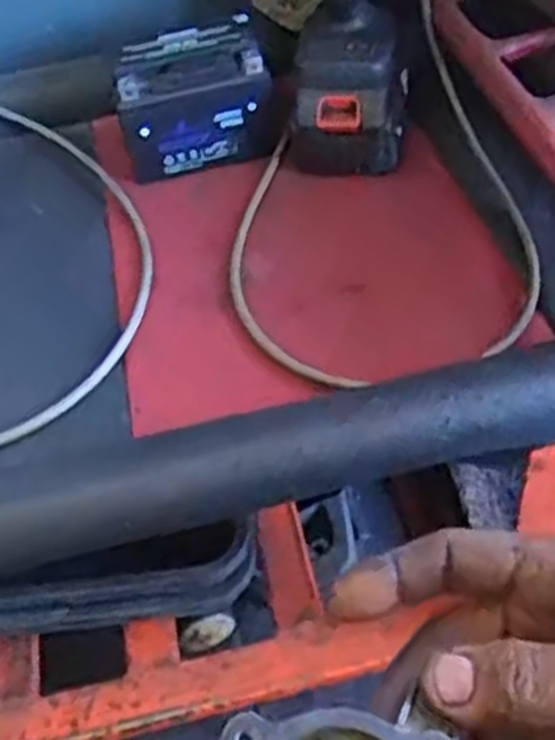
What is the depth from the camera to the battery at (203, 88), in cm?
66.7
